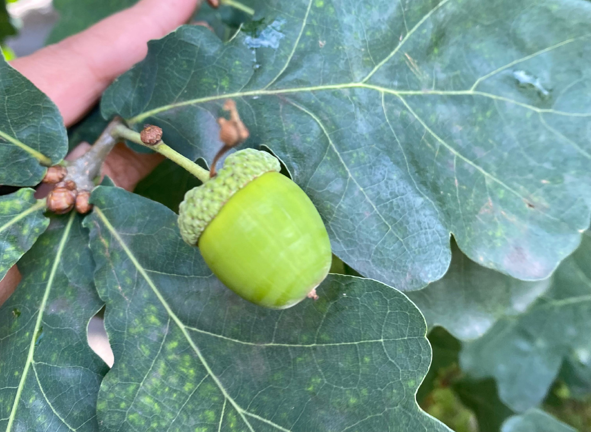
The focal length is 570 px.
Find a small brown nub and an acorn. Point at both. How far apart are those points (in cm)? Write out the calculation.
Small brown nub: pixel (229, 133), depth ≈ 8.5 cm
Acorn: pixel (257, 231), depth ≈ 9.2 cm
Offset across the image ≈ 1.5 cm
Depth offset = 9.2 - 8.5 = 0.7 cm
Straight-line distance = √(offset across the image² + depth offset²) = √(1.5² + 0.7²) = 1.7 cm
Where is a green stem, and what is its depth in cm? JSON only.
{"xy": [163, 151], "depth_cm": 10.7}
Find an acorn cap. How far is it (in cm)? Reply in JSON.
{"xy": [221, 191], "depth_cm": 9.6}
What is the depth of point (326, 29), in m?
0.112
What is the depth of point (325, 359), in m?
0.104
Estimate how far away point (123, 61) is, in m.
0.152
